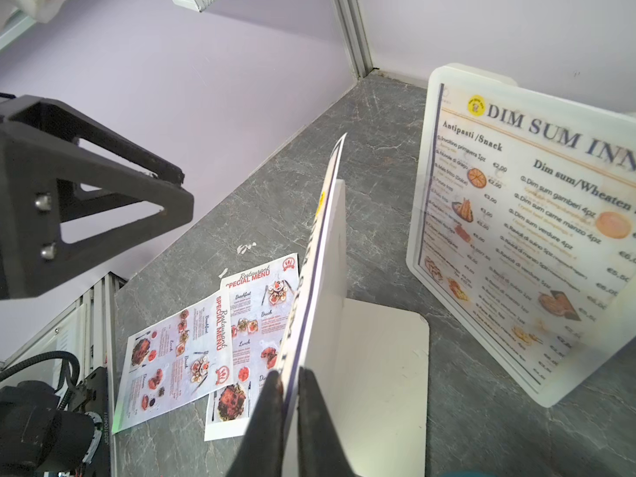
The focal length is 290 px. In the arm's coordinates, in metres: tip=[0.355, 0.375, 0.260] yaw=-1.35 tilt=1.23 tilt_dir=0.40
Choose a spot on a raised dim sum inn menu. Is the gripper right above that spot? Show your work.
Raised dim sum inn menu: pixel (311, 263)
Where the gripper would land: (406, 460)
Gap right in the image ≈ 0.010 m (measured parallel to the ground, though from here the point appears left of the landing spot)
Gap up in the image ≈ 0.045 m
Image right, in the arm's axes = (cos(yaw), sin(yaw)) = (cos(-1.35), sin(-1.35)) = (0.219, -0.976)
Image up, in the arm's axes = (-sin(yaw), cos(yaw)) = (0.976, 0.219)
Move = gap right * image right + gap up * image up = 0.010 * (0.219, -0.976) + 0.045 * (0.976, 0.219) = (0.046, 0.000) m
Target = tip + move = (0.355, 0.375) + (0.046, 0.000) = (0.401, 0.375) m
Length of the move = sqrt(0.046^2 + 0.000^2) = 0.046 m
Lined up (within 0.02 m)? 0.046 >= 0.02, so no
